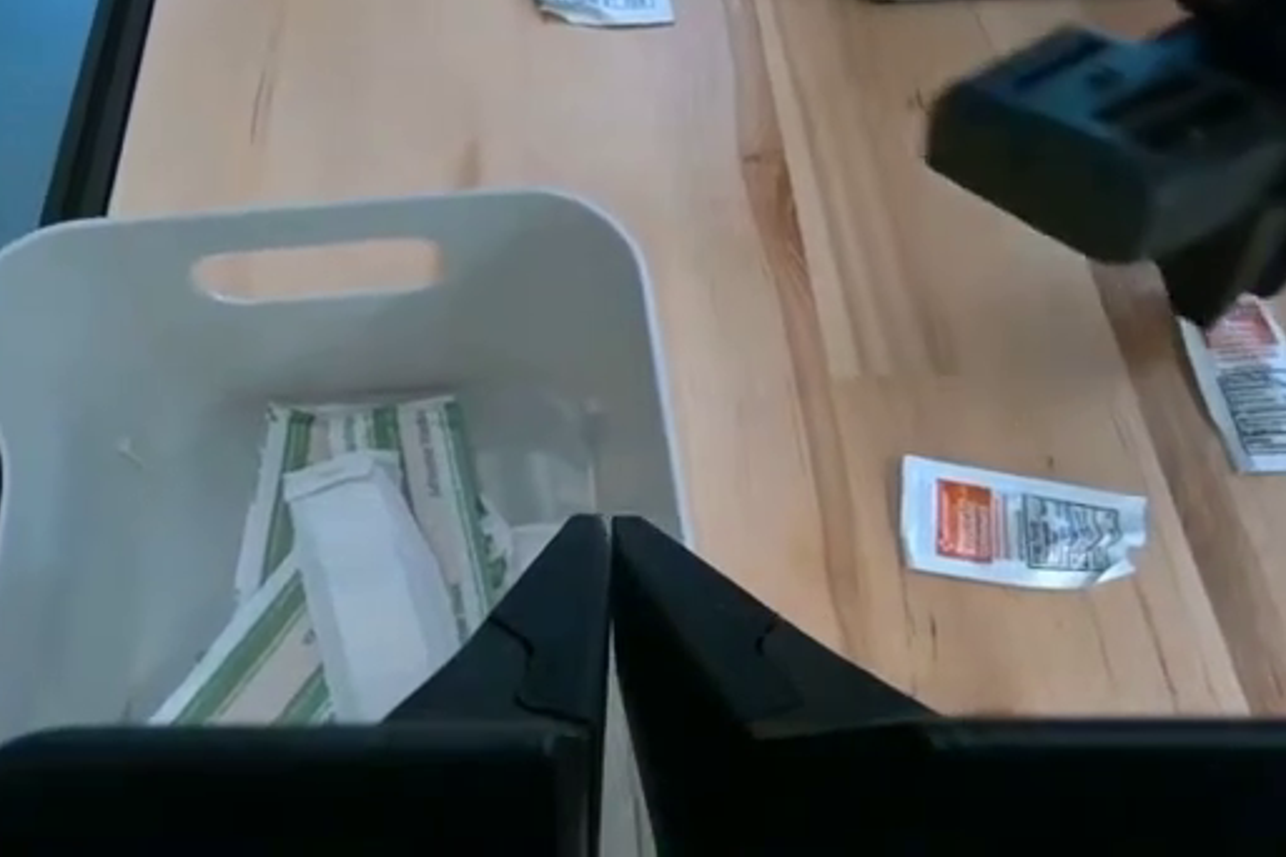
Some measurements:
Turning the image 90 degrees counterclockwise, in which half would the white bin @ 51,384 land, bottom or top? Answer: bottom
After spinning the image half a turn, is the red-and-white packet @ 1021,524 on the right-hand side? Answer: no
Say someone nudges the white bin @ 51,384 straight toward the middle of the picture. Would it slide left or right? Answer: right
After turning this image 90 degrees to the right, is the red-and-white packet @ 1021,524 in the bottom or top half? Answer: bottom
